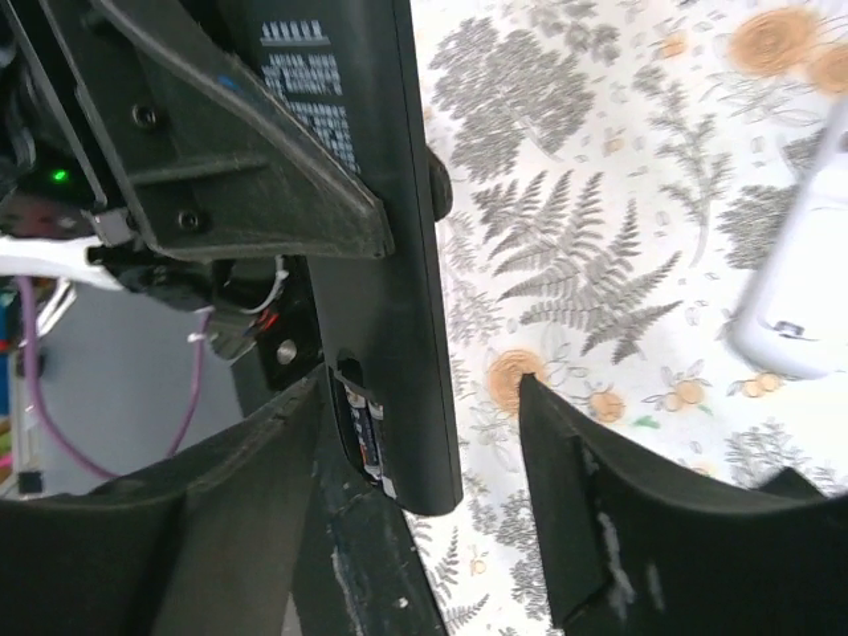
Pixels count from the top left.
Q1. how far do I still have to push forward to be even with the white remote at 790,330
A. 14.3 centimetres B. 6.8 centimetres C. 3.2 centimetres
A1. B. 6.8 centimetres

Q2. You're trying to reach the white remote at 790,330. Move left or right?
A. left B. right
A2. B. right

